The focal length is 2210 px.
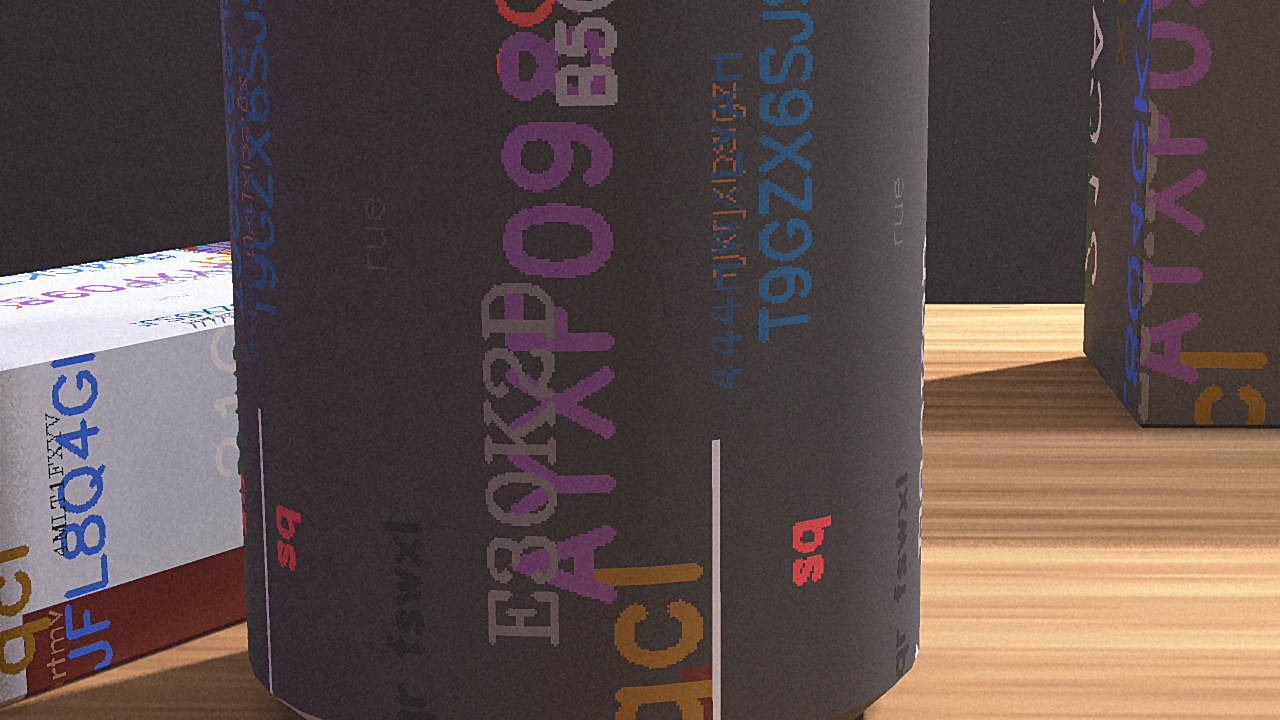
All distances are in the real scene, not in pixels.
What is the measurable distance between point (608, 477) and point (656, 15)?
4.2cm

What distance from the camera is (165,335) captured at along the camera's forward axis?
250 millimetres

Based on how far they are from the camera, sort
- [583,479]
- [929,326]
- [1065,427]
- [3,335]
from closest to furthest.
[583,479] < [3,335] < [1065,427] < [929,326]

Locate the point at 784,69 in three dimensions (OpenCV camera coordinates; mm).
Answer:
(13, -26, 199)

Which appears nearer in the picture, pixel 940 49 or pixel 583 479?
pixel 583 479

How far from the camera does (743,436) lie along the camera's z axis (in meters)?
0.203

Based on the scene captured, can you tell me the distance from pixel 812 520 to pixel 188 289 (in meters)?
0.104

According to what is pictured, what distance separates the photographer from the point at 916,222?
0.718 ft

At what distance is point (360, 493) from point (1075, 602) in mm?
104

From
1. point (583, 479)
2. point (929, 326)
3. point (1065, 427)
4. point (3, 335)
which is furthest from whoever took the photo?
point (929, 326)

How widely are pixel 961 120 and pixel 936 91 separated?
0.014 metres

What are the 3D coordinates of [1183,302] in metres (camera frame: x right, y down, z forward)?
(0.089, -0.009, 0.360)

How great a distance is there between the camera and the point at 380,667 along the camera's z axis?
0.208m

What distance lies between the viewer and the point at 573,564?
0.201 metres

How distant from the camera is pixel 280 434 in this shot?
0.701 feet

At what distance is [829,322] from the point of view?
0.677 feet

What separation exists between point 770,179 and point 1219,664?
87 mm

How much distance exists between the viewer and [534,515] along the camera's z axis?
20.1 cm

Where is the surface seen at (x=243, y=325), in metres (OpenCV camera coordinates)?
(-0.039, -0.003, 0.219)

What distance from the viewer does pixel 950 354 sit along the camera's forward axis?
43.1cm

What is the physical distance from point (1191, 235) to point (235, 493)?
0.564ft

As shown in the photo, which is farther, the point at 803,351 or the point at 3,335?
the point at 3,335
